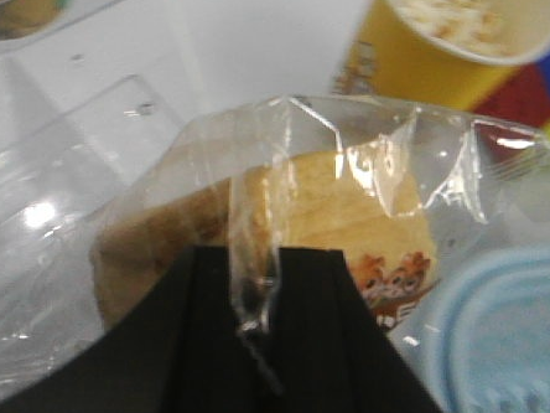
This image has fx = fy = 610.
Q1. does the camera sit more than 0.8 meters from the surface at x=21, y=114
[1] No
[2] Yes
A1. [1] No

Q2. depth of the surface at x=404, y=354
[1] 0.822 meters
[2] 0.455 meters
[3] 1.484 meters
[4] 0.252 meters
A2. [4] 0.252 meters

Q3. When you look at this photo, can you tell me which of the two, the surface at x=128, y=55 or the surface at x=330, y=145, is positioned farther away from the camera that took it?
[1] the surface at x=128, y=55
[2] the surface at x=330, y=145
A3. [1] the surface at x=128, y=55

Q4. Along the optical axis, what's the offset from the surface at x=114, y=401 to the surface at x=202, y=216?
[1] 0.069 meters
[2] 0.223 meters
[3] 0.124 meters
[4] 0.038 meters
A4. [1] 0.069 meters

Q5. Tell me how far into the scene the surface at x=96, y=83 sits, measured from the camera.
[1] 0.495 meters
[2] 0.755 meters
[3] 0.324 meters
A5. [1] 0.495 meters

